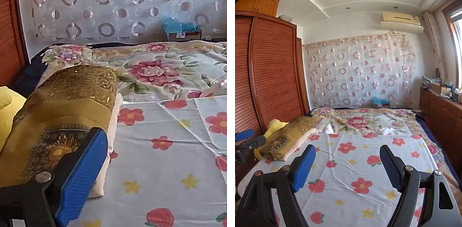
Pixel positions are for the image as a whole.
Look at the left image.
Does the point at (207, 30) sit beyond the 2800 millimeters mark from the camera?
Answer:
Nope
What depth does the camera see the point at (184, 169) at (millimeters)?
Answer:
315 millimeters
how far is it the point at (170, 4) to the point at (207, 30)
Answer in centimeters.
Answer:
45.2 centimeters
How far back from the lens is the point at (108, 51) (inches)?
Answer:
55.0 inches
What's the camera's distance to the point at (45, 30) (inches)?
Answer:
81.9 inches
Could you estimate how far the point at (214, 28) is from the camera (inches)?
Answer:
75.5 inches
